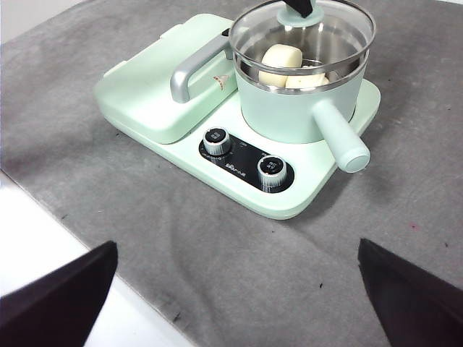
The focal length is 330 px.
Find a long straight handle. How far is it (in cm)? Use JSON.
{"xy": [351, 153], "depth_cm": 30.9}
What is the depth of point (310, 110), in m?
0.361
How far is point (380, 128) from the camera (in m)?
0.482
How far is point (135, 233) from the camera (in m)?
0.421
